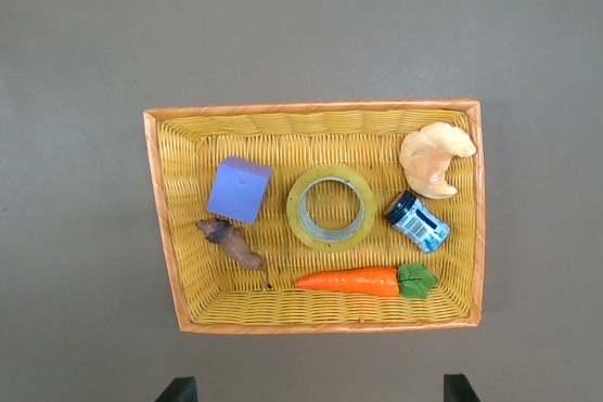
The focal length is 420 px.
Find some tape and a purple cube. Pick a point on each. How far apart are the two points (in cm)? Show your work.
Tape: at (329, 241), depth ≈ 53.3 cm
Purple cube: at (240, 186), depth ≈ 50.2 cm
Gap in the image plane ≈ 12.4 cm
Depth gap = 53.3 - 50.2 = 3.1 cm
Distance = √(gap in the image plane² + depth gap²) = √(12.4² + 3.1²) = 12.8 cm
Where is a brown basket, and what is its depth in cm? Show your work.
Pixel: (290, 138)
Edges: (159, 222), (483, 213)
Size in pixels = √((483 - 159)² + (222 - 213)²) = 324 px
Real size ≈ 39.2 cm
Depth = focal length × real size / size in pixels = 420 × 39.2 / 324 = 50.8 cm
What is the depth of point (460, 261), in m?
0.554
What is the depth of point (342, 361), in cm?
61.5
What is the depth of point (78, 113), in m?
0.546
